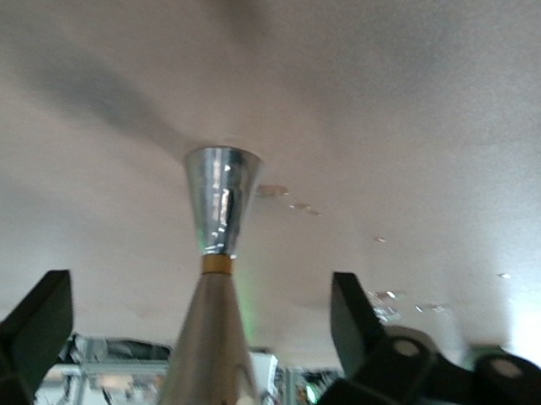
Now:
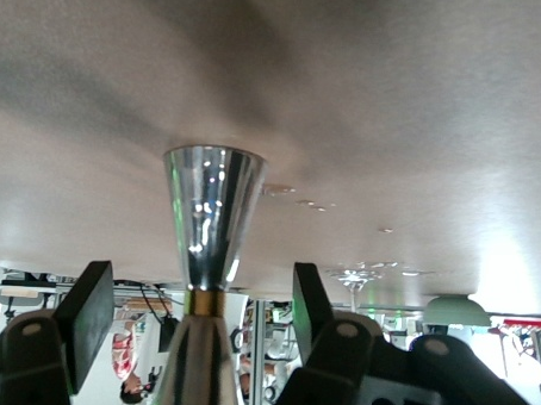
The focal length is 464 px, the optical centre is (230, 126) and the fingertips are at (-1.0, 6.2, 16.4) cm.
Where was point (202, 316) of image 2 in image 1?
[211, 273]
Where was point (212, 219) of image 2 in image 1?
[220, 194]
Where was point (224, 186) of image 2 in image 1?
[229, 177]
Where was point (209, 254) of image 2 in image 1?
[217, 220]
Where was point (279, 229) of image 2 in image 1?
[288, 245]
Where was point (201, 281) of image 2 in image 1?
[211, 247]
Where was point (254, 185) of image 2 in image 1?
[253, 180]
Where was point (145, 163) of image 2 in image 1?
[168, 171]
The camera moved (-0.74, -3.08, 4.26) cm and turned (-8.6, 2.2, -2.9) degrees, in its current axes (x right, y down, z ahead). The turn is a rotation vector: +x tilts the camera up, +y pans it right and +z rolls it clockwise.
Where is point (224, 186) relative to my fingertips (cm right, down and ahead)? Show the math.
Match in image 1: (229, 177)
Lens distortion: small
Without the rotation = (229, 177) rotated by (8.6, -2.2, 2.9) degrees = (210, 107)
Shift in y = 107 - 186 = -79 px
Pixels from centre = 107 - 126 = -19 px
Depth = (focal length * move down - pixels from centre * move ahead) / shift = (464 * (-3.08) - (-19) * 4.26) / (-79) = (-1429.12 - (-80.94)) / (-79) = -1348.18 / (-79) = 17.1 cm
Right of the camera = (x - centre x) * depth / focal length = (224 - 230) * 17.1 / 464 = -0.2 cm
Down from the camera = (y - centre y) * depth / focal length = (186 - 126) * 17.1 / 464 = 2.2 cm
From the fingertips = (right, down, depth) - fingertips = (-0.2, 2.2, 17.1) - (-1.0, 6.2, 16.4) = (0.8, -4.0, 0.7) cm
If I closed now, would that point be between the fingertips? no
